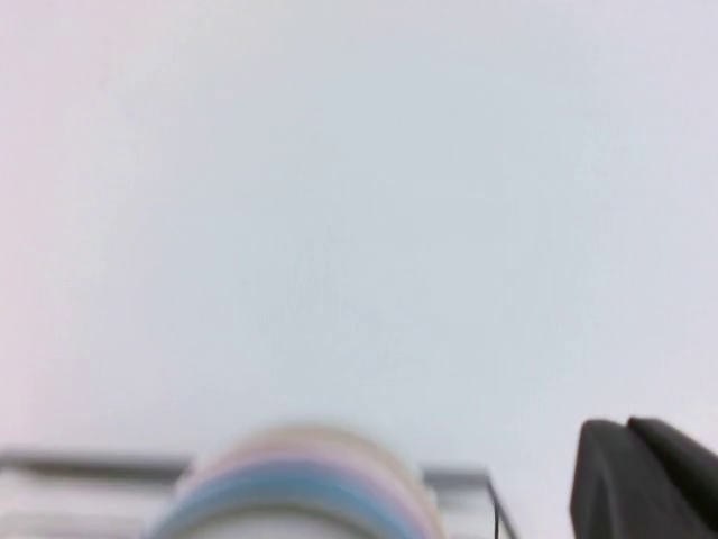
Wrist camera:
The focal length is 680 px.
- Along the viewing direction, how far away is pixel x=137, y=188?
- 55.0 centimetres.
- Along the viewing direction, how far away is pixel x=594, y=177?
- 55.2 centimetres.
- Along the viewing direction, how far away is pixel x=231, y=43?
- 52.3 centimetres.
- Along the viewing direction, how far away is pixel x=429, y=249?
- 56.2 centimetres.
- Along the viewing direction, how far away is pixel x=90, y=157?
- 54.3 centimetres.
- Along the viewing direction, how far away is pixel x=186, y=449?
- 59.4 centimetres.
